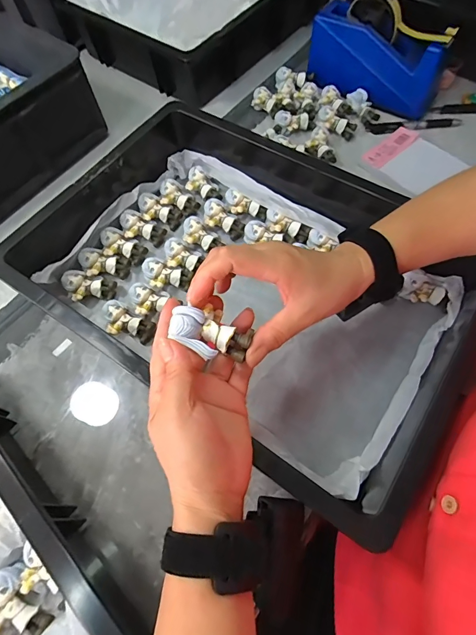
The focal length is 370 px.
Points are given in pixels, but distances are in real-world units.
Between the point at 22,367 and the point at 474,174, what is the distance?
0.495m

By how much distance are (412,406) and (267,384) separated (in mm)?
142

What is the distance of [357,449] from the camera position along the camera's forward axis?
354 mm

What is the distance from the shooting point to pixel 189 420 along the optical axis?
226 millimetres

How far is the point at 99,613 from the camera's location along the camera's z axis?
0.241 metres

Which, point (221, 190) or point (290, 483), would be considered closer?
point (290, 483)

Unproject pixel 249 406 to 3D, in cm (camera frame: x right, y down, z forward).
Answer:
(1.3, 9.3, 38.0)

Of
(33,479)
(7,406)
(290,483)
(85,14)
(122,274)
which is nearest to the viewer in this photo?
(290,483)

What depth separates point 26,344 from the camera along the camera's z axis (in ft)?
1.416

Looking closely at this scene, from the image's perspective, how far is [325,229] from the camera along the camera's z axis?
43.9 cm

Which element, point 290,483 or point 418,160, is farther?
point 418,160

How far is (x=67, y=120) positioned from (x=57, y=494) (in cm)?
48.3

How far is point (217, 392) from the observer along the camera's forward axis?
27.5 centimetres

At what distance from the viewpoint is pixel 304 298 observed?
27.2 centimetres

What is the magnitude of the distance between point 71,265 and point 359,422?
370 mm

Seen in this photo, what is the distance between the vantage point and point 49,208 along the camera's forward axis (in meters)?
0.417

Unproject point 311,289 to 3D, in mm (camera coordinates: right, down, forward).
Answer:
(55, -20, 272)

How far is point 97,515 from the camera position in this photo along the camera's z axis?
1.131 feet

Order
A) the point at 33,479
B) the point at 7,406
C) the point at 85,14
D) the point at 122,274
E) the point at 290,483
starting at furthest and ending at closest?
the point at 85,14 > the point at 122,274 > the point at 7,406 > the point at 33,479 > the point at 290,483

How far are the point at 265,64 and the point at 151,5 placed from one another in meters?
0.259

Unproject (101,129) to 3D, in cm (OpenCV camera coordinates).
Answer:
(-20.9, -28.8, 57.3)

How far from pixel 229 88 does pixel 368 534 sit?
642 mm

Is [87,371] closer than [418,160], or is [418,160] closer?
[87,371]
